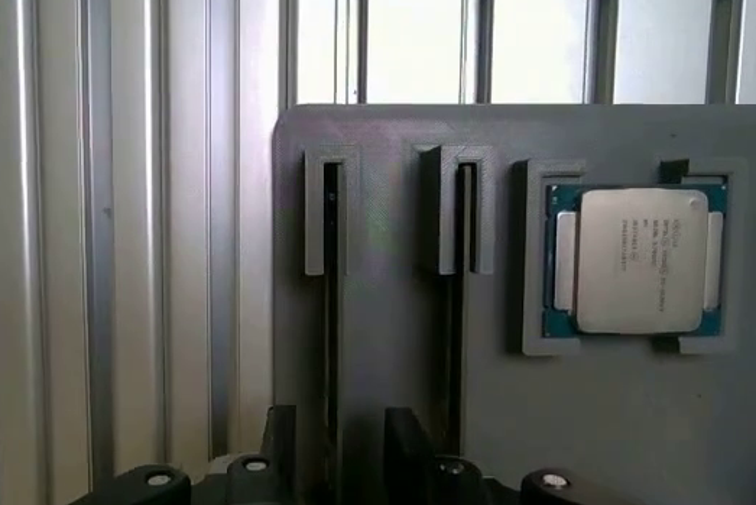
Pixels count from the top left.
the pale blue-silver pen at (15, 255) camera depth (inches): no pale blue-silver pen in view
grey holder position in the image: (382, 268)
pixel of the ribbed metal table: (49, 268)
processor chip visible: YES
